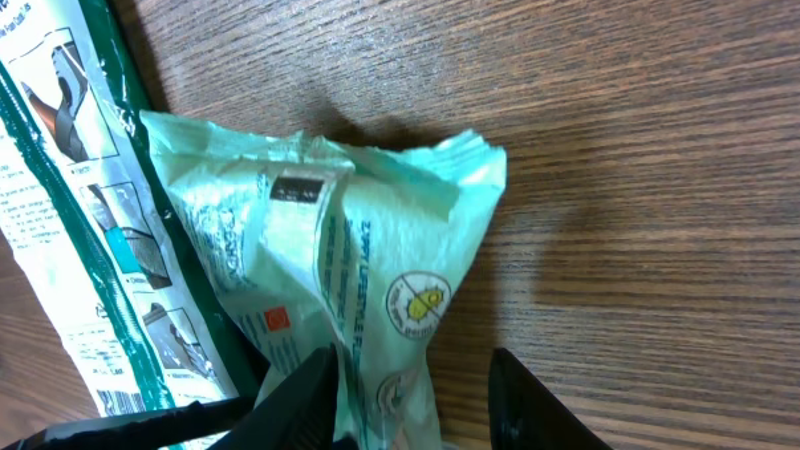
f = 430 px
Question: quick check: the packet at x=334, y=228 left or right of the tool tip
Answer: The answer is left.

